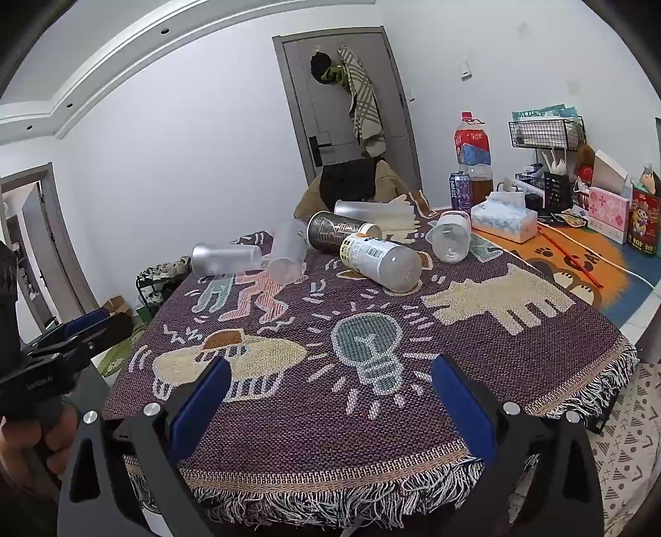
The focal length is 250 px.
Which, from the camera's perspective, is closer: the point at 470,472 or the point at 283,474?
the point at 470,472

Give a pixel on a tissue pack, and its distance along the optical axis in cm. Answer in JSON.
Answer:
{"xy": [503, 217], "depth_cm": 41.7}

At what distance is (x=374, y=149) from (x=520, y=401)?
5.960ft

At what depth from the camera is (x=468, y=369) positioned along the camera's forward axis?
0.204 meters

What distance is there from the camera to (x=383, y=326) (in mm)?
291

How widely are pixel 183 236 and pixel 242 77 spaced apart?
4.562 ft

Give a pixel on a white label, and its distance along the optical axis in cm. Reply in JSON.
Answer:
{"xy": [381, 260], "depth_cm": 33.2}

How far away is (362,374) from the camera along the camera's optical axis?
23.6 cm

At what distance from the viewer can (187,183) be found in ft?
5.494

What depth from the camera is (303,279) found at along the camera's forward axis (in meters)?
0.453

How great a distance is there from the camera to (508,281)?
298mm

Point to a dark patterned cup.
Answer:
(342, 231)

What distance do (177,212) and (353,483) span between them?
219.1cm

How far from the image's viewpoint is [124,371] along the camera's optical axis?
0.884 feet

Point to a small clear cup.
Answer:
(450, 241)

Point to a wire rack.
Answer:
[545, 132]

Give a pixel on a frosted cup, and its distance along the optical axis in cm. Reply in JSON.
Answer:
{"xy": [227, 258], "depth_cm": 53.6}

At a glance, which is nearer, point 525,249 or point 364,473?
point 364,473

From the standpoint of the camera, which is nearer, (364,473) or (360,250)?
(364,473)

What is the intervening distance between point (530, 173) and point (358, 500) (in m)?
0.969

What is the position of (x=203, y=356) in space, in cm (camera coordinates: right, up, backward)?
(-17.4, -10.0, -30.5)

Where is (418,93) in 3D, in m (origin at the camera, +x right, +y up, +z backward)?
(0.621, 1.344, -1.342)

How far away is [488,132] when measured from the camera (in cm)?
89.0
